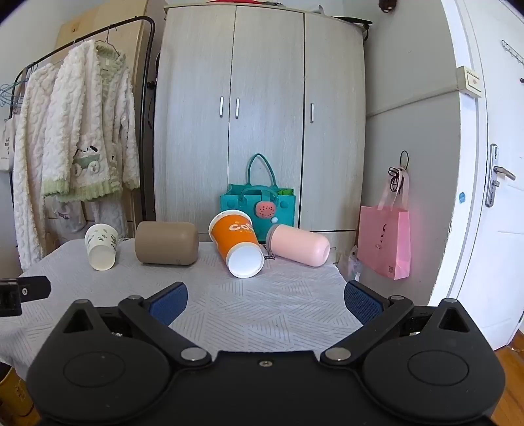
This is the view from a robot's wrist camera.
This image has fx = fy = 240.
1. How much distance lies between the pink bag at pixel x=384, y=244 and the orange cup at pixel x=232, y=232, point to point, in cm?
Roughly 72.1 cm.
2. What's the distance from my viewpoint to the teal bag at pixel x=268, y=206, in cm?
Roughly 93.7 cm.
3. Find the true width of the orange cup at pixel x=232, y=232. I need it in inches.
Roughly 2.6 in.
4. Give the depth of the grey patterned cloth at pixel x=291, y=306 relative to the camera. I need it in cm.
Roughly 31.7 cm.
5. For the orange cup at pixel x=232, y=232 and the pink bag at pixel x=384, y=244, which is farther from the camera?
The pink bag.
